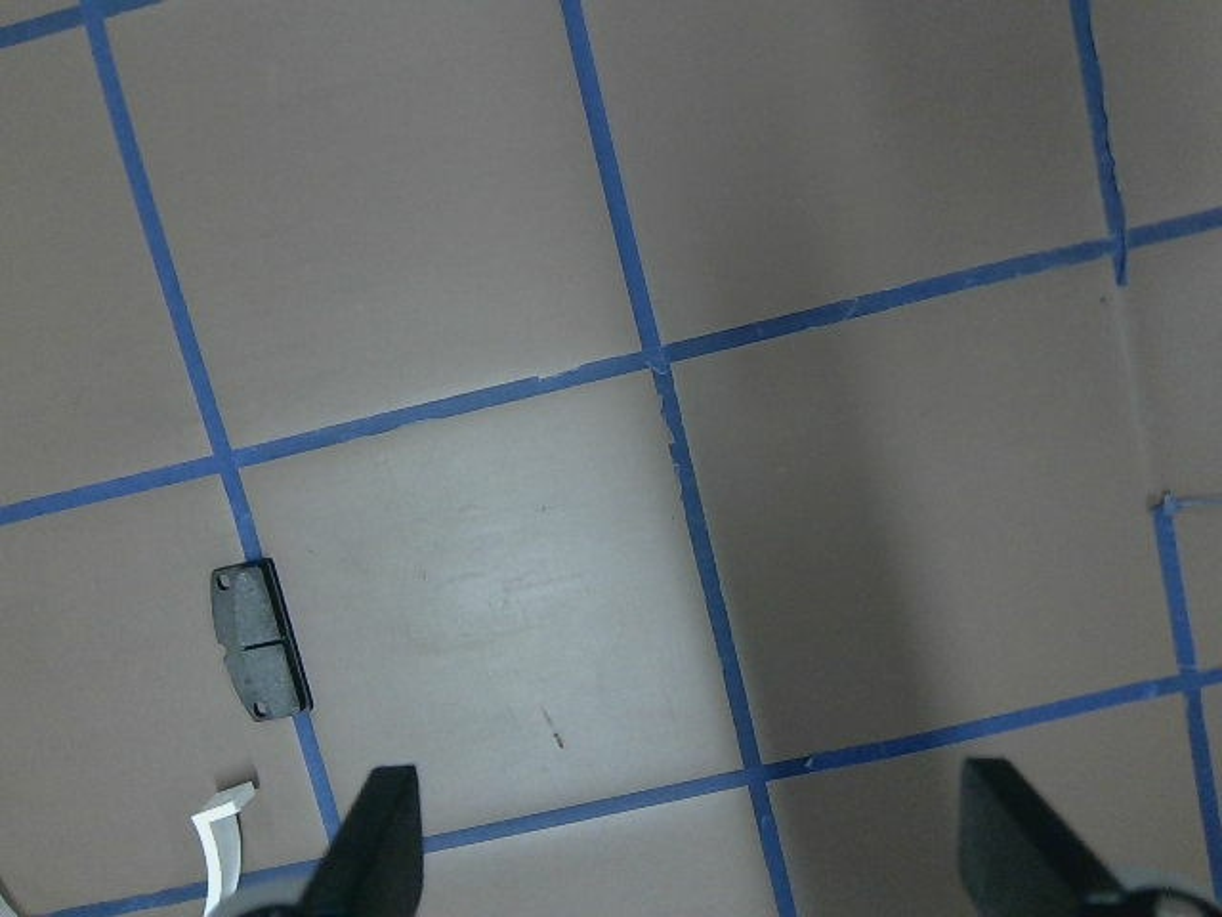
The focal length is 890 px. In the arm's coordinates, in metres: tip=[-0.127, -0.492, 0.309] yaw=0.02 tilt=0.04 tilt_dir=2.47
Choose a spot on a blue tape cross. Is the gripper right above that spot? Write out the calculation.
Blue tape cross: at (163, 272)
Spot straight below the gripper: (660, 515)
Offset right in the picture ≈ -0.260 m
Offset up in the picture ≈ 0.134 m
Picture right, in the arm's axes = (cos(yaw), sin(yaw)) = (cos(0.02), sin(0.02)) = (1.000, 0.020)
Picture up, in the arm's axes = (-sin(yaw), cos(yaw)) = (-0.020, 1.000)
Move = offset right × picture right + offset up × picture up = -0.260 × (1.000, 0.020) + 0.134 × (-0.020, 1.000) = (-0.263, 0.129) m
Goal = tip + move = (-0.127, -0.492) + (-0.263, 0.129) = (-0.390, -0.363) m
Length of the move = √((-0.263)² + 0.129²) = 0.293 m
Lined up (within 0.02 m)? 0.293 ≥ 0.02, so no
